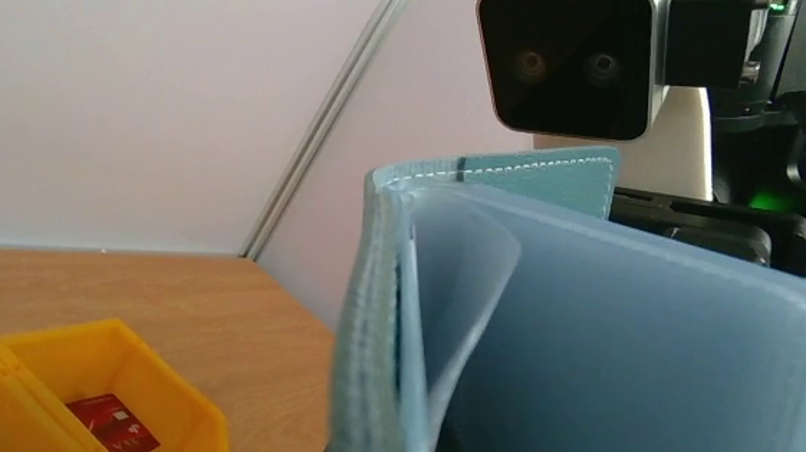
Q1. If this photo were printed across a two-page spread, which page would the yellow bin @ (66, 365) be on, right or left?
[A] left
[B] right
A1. A

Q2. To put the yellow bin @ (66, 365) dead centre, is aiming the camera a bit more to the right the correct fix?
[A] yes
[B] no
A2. B

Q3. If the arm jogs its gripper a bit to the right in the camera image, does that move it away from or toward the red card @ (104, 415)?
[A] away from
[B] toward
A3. A

